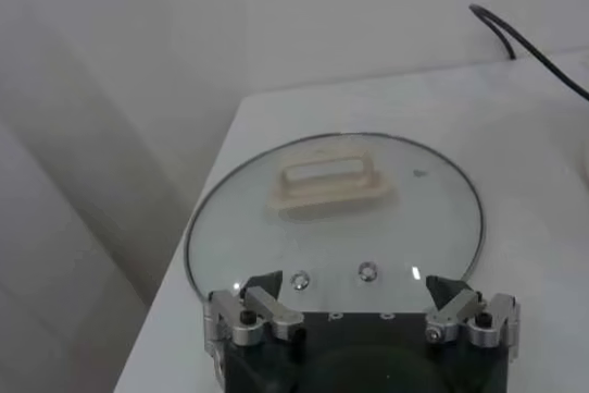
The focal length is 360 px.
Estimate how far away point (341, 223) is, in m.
0.333
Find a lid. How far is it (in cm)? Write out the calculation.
Position in the image: (348, 211)
Endpoints: (190, 222), (483, 222)
Size in the image = 483 - 190 = 293 px
Physical size ≈ 28.0 cm
Depth = focal length × physical size / size in the image = 360 × 28.0 / 293 = 34.4 cm
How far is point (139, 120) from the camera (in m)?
0.621
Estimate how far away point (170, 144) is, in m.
0.654
